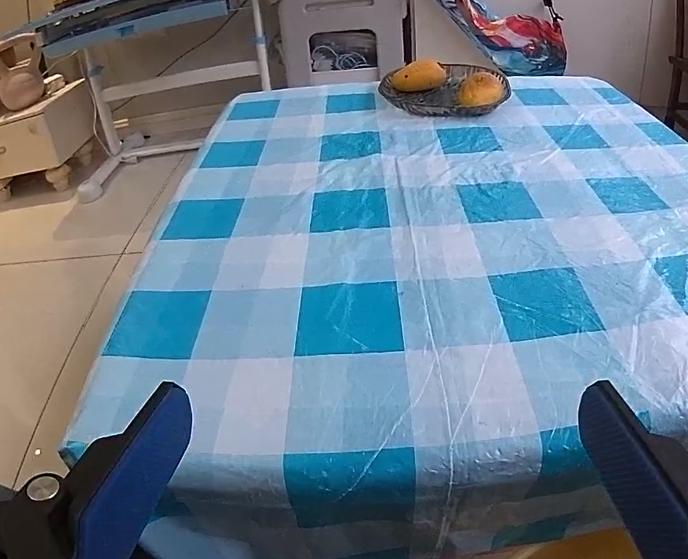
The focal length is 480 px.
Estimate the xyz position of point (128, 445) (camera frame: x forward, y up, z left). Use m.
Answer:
(0.087, -0.034, 0.044)

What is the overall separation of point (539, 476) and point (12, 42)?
5.712 feet

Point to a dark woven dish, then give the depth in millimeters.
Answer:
[444,90], 533 millimeters

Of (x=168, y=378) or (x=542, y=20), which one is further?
(x=542, y=20)

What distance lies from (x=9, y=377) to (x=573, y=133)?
1.107m

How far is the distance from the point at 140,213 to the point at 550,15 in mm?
1330

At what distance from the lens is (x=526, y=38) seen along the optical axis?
119.8 centimetres

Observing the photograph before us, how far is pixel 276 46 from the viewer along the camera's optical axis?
53.45 inches

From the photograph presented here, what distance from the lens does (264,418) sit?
0.697ft

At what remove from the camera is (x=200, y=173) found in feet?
1.377

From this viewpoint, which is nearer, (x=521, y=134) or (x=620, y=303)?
(x=620, y=303)

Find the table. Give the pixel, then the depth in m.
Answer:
(464,243), 0.305 m

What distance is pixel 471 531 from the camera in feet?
0.736

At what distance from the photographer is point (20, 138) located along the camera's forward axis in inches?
51.53

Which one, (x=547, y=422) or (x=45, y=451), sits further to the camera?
(x=45, y=451)

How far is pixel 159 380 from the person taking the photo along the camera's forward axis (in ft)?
0.768

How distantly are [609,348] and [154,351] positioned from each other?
9.51 inches

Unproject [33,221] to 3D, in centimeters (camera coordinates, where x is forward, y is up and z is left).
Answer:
(133.7, 17.0, 101.9)

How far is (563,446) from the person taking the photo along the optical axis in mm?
185
